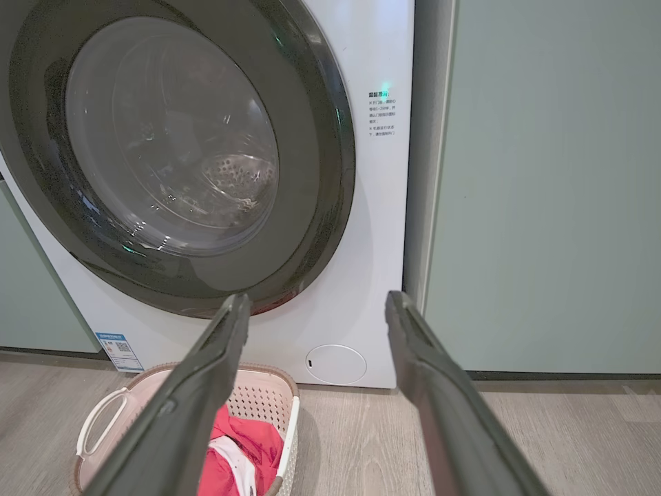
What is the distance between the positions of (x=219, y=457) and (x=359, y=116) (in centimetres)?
49.5

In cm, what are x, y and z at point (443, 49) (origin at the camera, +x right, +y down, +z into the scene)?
(11.9, -20.7, 35.4)

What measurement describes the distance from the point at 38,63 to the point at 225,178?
0.853 feet

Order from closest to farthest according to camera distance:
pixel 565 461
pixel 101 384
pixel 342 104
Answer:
pixel 342 104
pixel 565 461
pixel 101 384

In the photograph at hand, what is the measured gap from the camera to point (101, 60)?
394 millimetres

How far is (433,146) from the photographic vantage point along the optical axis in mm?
409

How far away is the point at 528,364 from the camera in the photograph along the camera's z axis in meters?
0.58

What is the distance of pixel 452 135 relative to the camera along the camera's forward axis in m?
0.40

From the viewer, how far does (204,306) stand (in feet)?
1.69

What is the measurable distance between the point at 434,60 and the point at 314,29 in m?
0.13

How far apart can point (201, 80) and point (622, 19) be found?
45.1 cm

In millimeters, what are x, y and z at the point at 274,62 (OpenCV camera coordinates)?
(-58, -193, 346)

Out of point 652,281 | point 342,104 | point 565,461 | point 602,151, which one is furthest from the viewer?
point 565,461

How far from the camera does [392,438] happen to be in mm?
585

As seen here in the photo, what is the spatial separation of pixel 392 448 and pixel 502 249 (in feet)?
1.24

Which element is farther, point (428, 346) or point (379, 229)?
point (379, 229)

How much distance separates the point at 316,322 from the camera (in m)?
0.57

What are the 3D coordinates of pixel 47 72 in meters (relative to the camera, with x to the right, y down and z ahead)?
(-0.351, -0.218, 0.387)

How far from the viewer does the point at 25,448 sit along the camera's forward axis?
60.0 centimetres

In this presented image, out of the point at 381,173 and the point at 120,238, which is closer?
the point at 381,173

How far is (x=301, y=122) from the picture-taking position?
0.37 metres

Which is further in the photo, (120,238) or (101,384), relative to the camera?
(101,384)

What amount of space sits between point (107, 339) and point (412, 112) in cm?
70.2
